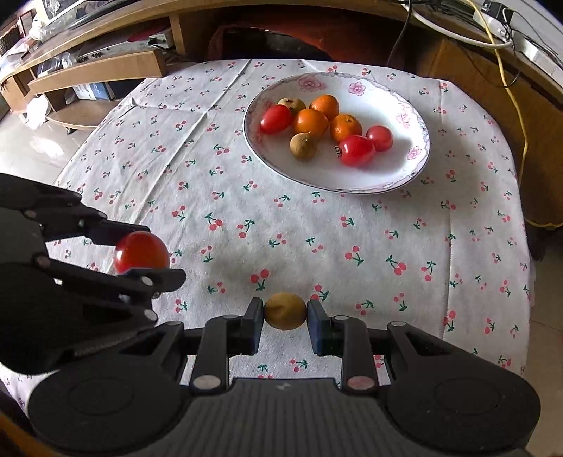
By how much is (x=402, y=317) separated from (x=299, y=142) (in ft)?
0.556

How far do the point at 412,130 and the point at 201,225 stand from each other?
0.229 m

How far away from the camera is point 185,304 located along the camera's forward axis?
19.5 cm

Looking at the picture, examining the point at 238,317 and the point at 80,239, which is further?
the point at 80,239

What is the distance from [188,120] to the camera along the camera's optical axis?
0.283 metres

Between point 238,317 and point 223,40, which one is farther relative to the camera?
point 223,40

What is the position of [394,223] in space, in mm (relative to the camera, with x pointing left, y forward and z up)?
(-97, 215, 18)

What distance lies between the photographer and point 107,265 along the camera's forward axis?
8.26 inches

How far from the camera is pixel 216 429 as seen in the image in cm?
4.1

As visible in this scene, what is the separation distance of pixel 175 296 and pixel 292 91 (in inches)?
9.76

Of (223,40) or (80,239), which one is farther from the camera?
(223,40)

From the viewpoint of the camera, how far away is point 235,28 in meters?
0.332

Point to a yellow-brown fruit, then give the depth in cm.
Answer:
(285, 311), 13.7 cm

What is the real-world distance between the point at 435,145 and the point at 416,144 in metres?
0.058

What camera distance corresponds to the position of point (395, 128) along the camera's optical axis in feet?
0.808

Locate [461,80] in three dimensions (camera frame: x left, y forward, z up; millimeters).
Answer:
(-253, 252, 233)

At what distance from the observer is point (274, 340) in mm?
182

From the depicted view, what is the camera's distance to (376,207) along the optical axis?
0.731 ft
